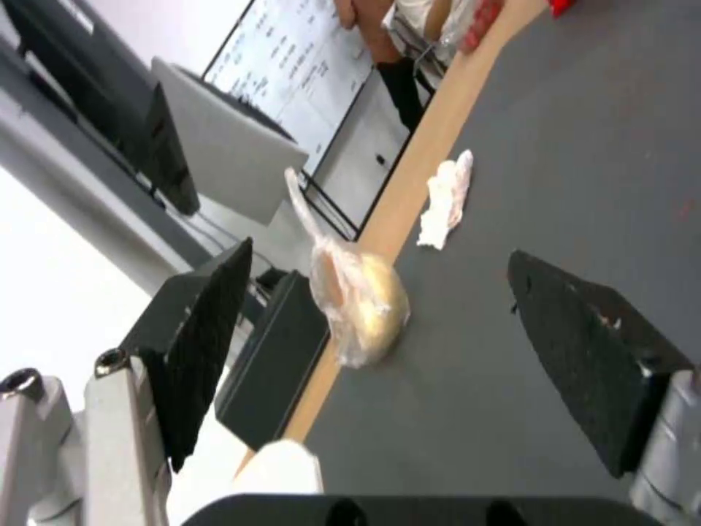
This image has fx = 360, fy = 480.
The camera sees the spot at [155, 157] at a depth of 0.723 metres.
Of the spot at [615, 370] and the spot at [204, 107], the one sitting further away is the spot at [204, 107].
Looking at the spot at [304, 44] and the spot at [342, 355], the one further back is the spot at [304, 44].
